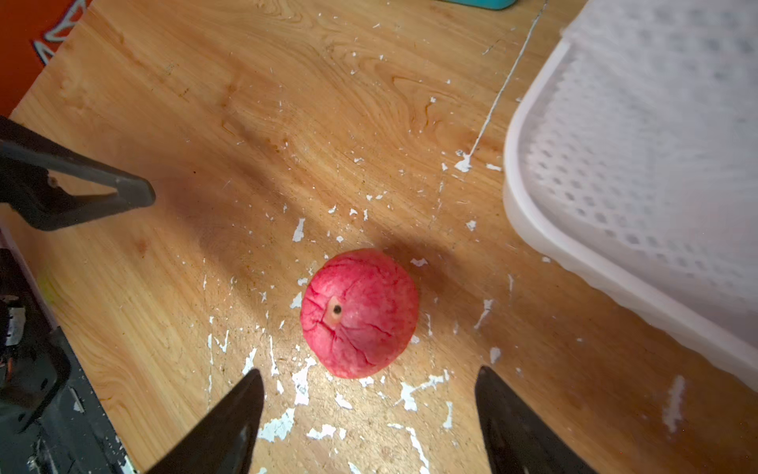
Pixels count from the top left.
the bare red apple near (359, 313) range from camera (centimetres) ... 14
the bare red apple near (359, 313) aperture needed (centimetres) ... 7
